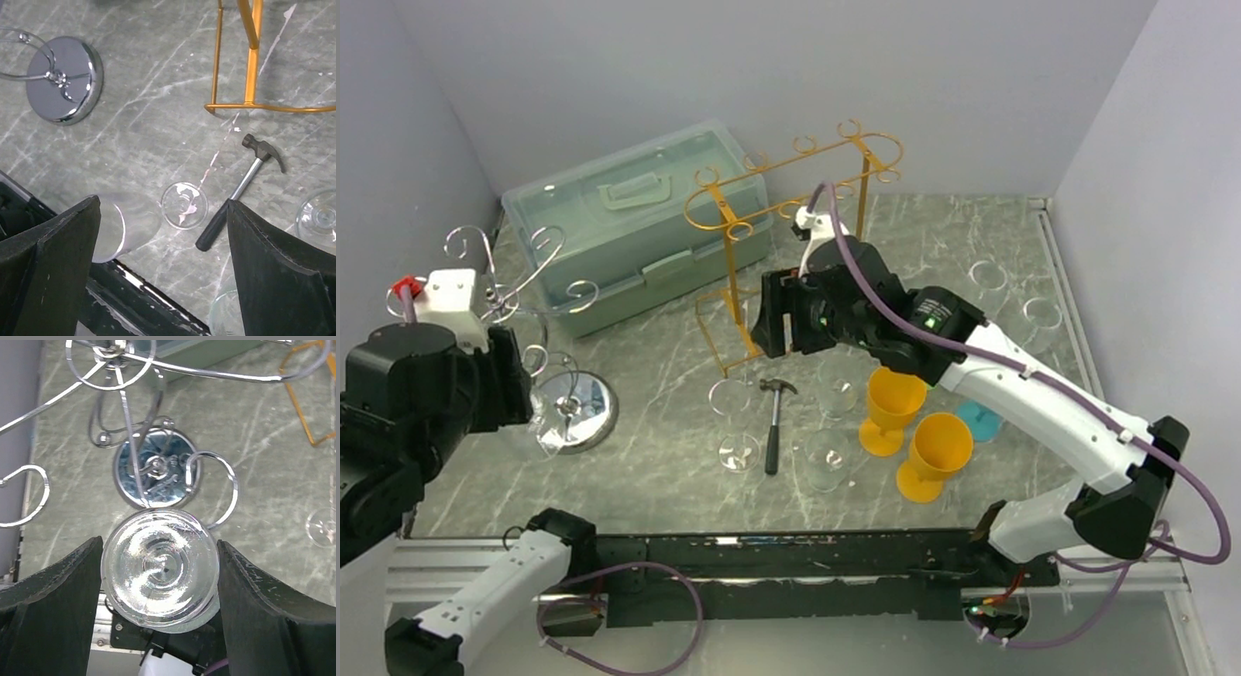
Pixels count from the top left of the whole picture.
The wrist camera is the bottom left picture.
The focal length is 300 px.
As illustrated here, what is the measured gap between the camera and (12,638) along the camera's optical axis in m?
0.06

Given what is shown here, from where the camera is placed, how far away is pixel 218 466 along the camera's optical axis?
50.4 cm

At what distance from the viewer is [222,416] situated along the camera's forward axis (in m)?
0.51

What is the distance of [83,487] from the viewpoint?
51.0cm

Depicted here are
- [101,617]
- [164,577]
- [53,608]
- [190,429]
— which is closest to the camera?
[53,608]

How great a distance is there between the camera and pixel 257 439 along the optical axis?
50.4cm

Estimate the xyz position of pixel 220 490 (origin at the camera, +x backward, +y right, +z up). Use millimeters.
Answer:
(-498, 86, 29)

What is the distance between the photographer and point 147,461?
488 millimetres

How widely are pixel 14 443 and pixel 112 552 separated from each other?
459mm

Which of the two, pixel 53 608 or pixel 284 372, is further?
pixel 284 372

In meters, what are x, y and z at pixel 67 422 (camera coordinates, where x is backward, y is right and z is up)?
(-0.524, -0.173, 0.148)

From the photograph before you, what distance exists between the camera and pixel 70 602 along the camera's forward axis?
95mm

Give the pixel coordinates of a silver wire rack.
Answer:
(155, 469)

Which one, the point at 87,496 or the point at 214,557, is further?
the point at 87,496

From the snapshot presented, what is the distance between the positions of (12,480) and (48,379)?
18.9cm

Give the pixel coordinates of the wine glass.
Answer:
[160, 568]

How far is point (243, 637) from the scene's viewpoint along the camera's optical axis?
0.285ft

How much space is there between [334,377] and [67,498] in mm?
500

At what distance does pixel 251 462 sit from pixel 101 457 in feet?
0.82
